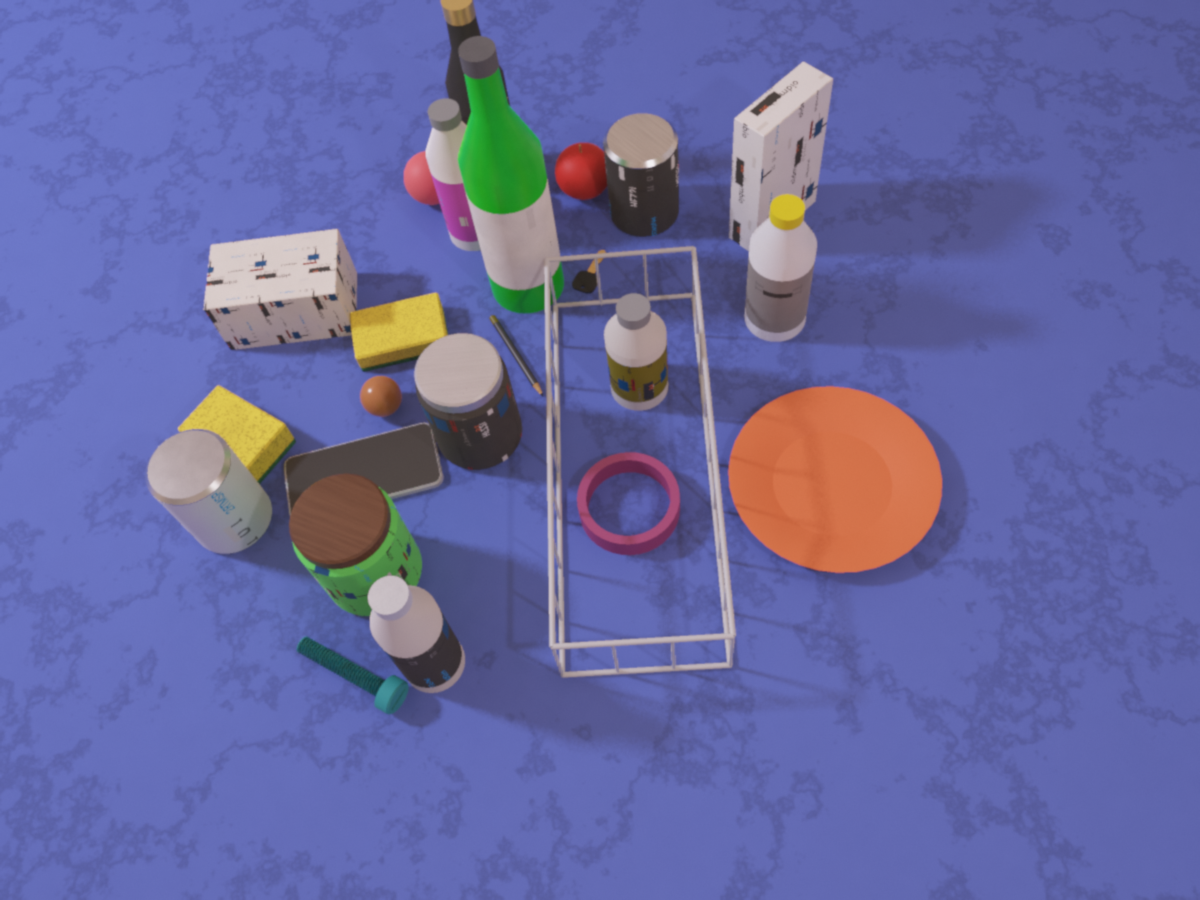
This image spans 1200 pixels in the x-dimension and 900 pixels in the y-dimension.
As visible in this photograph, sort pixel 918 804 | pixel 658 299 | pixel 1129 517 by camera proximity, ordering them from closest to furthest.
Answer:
pixel 918 804
pixel 1129 517
pixel 658 299

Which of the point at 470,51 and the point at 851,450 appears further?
the point at 851,450

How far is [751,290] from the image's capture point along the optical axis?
1001 millimetres

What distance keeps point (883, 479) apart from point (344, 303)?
1.805 feet

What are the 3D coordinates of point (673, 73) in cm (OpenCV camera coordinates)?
(8.6, -44.2, 124.0)

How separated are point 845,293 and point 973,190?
0.196 m

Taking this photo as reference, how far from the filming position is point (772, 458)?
0.975 meters

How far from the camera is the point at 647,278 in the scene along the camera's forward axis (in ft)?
3.444

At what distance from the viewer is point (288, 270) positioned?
3.429 ft

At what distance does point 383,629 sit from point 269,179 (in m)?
0.644

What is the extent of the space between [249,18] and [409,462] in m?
0.712

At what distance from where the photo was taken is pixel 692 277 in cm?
105.0

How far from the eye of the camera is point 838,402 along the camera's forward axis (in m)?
0.989

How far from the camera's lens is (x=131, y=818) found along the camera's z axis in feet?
2.839

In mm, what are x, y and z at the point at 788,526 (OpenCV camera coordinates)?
(168, 68, 939)

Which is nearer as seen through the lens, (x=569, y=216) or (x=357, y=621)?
(x=357, y=621)

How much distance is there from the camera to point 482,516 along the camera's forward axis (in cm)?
97.5

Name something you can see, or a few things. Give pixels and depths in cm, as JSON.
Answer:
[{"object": "bolt", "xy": [359, 676], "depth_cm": 88.8}]
